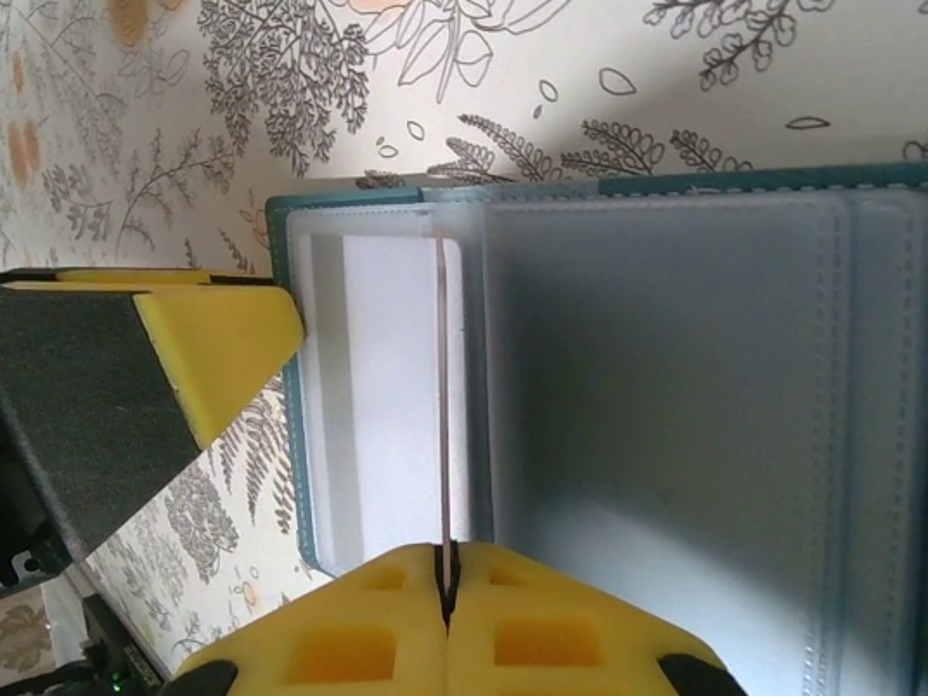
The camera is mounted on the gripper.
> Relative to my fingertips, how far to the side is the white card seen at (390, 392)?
Left: 1.1 centimeters
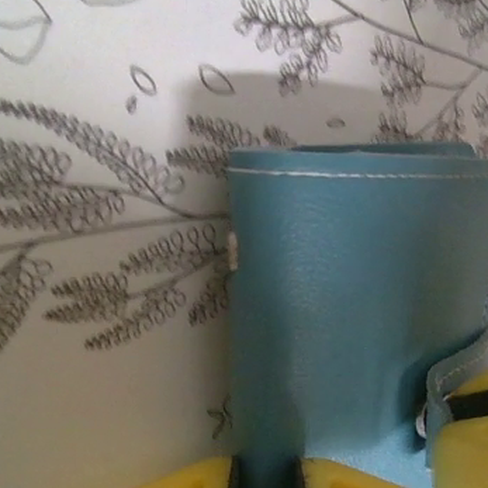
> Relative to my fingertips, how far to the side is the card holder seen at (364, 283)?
Right: 1.6 centimeters
